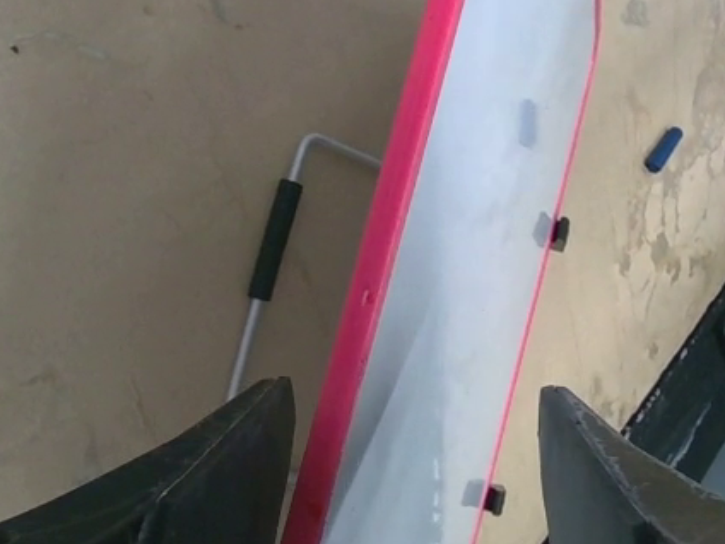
Depth-wise, the spot at pixel (7,310) or the spot at pixel (224,120): which comes first? the spot at pixel (7,310)
From this vantage point, how far off is the spot at pixel (100,433)? approx. 28.9 centimeters
What distance separates the spot at pixel (7,310) from the spot at pixel (100,433)? approx. 5.7 centimeters
Distance to the spot at pixel (654,146) exceeds distance to the spot at pixel (76,260) by how much? approx. 21.9 centimeters
